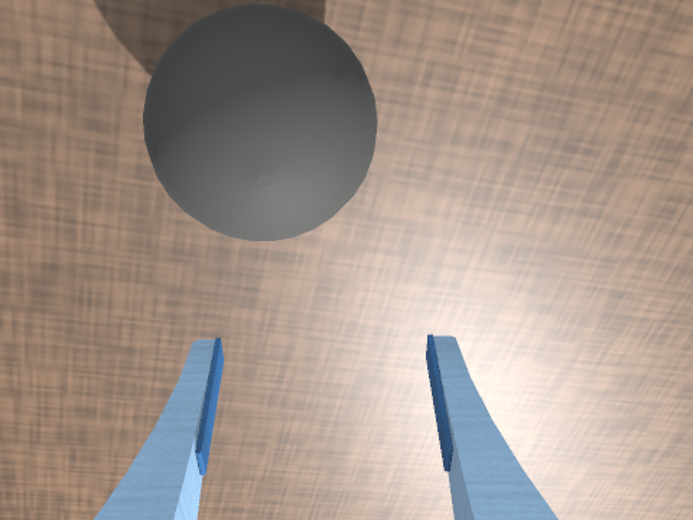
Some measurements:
For pixel 263,334 versus the ball near 260,122, the deeper object is pixel 263,334.
The camera sees pixel 328,499 at a depth of 0.36 m.
Of the two, pixel 468,106 and pixel 279,429, the farther is pixel 279,429.
By my estimate, pixel 109,171 is 0.24 m from the camera.
